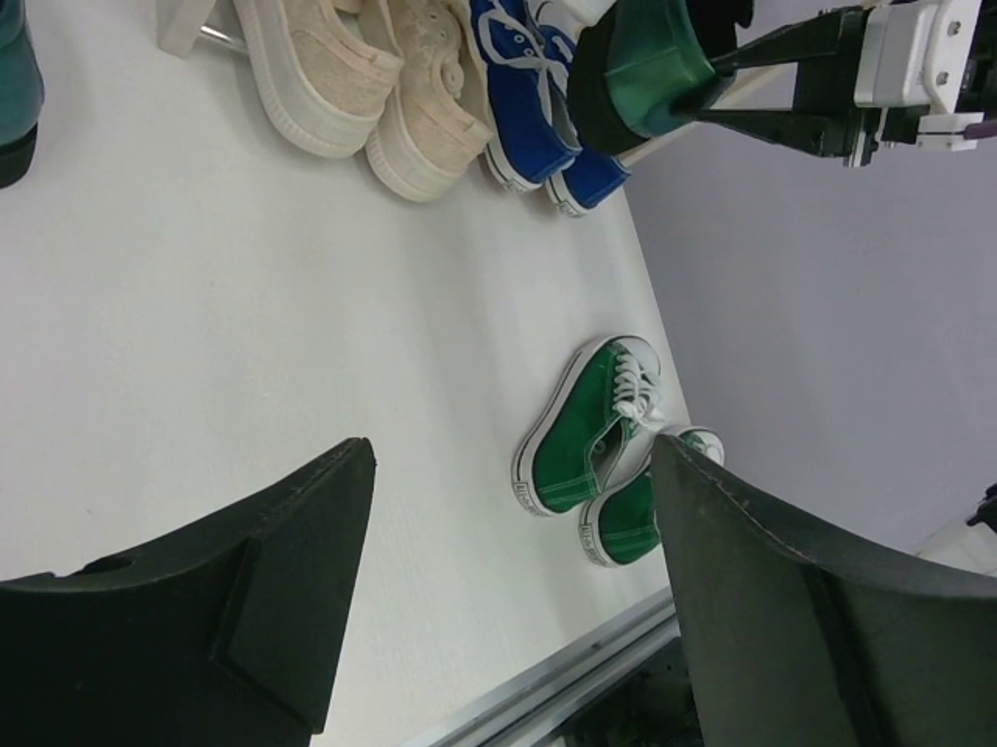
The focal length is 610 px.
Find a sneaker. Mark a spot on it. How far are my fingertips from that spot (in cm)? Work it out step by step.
Where the fingertips would meet: at (510, 453), depth: about 14.9 cm
Sneaker: at (327, 78), depth: about 38.7 cm
Forward = object depth - fingertip depth = 38.7 - 14.9 = 23.8 cm
Right of the fingertips: about -11.5 cm
Down from the fingertips: about -20.9 cm
Straight-line distance = sqrt(forward^2 + right^2 + down^2) = sqrt(23.8^2 + (-11.5)^2 + (-20.9)^2) = 33.7 cm
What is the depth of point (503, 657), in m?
0.462
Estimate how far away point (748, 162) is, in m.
0.750
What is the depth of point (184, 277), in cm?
37.2
